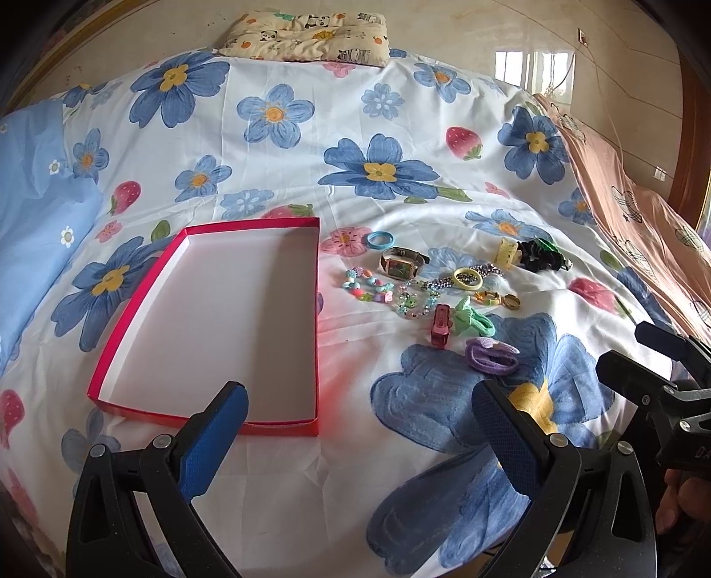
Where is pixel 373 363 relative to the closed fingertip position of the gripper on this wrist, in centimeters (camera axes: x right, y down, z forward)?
(1.1, 1.4, 9.3)

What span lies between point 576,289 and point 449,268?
0.212 m

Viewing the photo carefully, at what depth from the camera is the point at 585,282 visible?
32.8cm

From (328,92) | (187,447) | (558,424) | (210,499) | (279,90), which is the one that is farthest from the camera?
(328,92)

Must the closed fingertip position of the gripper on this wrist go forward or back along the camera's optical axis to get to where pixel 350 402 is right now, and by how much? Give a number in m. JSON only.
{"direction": "forward", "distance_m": 0.064}

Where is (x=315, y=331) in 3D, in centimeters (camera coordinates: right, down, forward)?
(-3.5, 2.1, 21.4)

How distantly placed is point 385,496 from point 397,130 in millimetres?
743

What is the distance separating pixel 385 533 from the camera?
0.121 m

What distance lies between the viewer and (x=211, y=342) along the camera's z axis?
0.764ft

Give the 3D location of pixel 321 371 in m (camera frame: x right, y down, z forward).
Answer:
(-0.032, 0.055, 0.221)

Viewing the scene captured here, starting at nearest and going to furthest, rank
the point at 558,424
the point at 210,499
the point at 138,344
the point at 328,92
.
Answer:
the point at 210,499, the point at 558,424, the point at 138,344, the point at 328,92

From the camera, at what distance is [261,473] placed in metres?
0.148

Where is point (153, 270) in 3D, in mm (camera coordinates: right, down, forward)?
(-255, -42, 265)

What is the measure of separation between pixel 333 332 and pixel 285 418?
0.306 feet

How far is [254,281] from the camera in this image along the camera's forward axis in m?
0.301

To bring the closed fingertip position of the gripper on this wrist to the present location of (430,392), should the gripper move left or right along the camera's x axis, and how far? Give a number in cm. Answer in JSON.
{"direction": "right", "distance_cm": 5.4}

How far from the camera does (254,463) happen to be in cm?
15.3

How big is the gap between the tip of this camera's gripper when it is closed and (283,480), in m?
0.094

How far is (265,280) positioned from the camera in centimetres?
30.3

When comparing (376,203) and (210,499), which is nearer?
(210,499)

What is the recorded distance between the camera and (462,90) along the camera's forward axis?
0.572 metres

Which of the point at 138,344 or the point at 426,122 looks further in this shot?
the point at 426,122

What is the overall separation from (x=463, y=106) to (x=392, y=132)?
24.7 cm

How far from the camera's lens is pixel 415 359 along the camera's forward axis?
0.751ft

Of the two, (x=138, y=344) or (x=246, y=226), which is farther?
(x=246, y=226)

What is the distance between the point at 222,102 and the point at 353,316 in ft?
1.954

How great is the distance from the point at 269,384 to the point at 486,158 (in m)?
0.794
